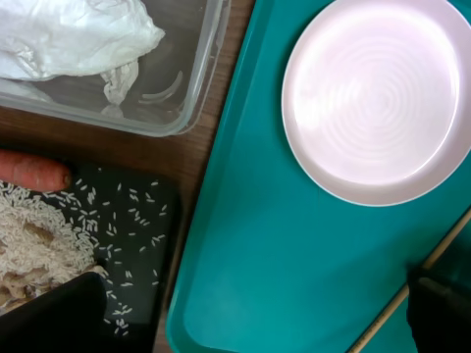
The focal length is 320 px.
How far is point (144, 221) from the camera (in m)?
0.288
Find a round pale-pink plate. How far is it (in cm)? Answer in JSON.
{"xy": [385, 97], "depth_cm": 28.9}
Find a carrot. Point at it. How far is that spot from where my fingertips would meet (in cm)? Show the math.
Where the fingertips would meet: at (255, 290), depth ≈ 9.5 cm
Carrot: at (31, 172), depth ≈ 24.4 cm
Ahead = object depth − fingertip depth = 24.4 − 9.5 = 14.9 cm
Right of the fingertips ≈ -17.4 cm
Down from the fingertips ≈ -3.8 cm
Total distance = √(ahead² + right² + down²) = √(14.9² + (-17.4)² + (-3.8)²) = 23.2 cm
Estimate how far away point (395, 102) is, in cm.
29.1
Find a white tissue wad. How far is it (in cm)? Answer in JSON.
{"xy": [42, 39], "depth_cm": 21.8}
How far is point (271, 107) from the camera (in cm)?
28.2
